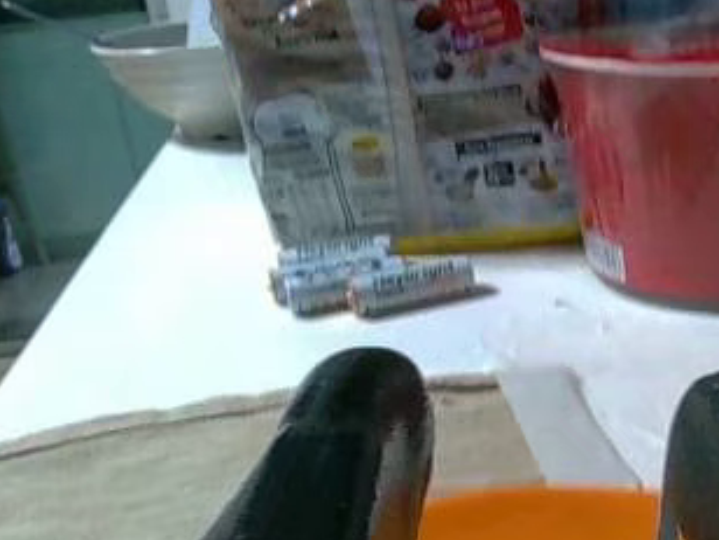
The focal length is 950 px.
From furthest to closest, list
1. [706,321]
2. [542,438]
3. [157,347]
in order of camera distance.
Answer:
[157,347] > [706,321] > [542,438]

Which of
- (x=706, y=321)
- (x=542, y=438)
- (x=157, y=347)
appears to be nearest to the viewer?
(x=542, y=438)

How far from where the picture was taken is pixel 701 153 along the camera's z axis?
11.27 inches

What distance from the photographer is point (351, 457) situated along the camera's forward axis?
7.6 cm

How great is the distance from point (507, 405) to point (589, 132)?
4.17 inches

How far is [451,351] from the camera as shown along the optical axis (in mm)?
313

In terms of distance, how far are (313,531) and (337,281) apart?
0.29 meters

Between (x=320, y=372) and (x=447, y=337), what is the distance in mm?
225

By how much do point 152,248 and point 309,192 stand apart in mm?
97

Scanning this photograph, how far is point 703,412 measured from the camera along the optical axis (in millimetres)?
93

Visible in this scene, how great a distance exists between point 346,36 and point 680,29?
0.415 feet

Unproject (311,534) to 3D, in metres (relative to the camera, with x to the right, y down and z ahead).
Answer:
(-0.003, 0.019, 0.066)

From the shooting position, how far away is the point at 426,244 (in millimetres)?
397

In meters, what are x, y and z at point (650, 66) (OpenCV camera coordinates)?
(0.089, -0.062, 0.283)

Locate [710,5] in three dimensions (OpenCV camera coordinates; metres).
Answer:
(0.145, -0.109, 0.379)

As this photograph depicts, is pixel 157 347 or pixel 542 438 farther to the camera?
pixel 157 347

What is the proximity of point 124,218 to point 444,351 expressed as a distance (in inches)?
10.10

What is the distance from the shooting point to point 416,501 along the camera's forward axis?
3.73 inches

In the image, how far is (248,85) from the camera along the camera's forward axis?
0.40 metres

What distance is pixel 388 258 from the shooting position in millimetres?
366

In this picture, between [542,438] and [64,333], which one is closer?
[542,438]

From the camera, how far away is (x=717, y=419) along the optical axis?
3.42 inches
